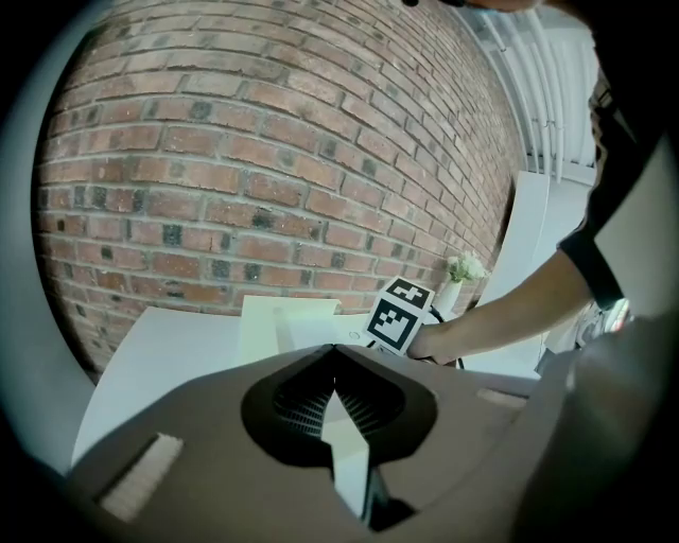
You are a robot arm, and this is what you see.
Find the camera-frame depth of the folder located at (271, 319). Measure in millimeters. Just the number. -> 306
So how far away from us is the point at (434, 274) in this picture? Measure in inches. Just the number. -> 25.3
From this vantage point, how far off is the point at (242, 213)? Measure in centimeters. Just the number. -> 27.0
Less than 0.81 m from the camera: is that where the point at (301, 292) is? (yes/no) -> yes
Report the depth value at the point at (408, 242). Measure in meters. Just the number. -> 0.492
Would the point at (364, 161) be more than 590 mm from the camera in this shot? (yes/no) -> no
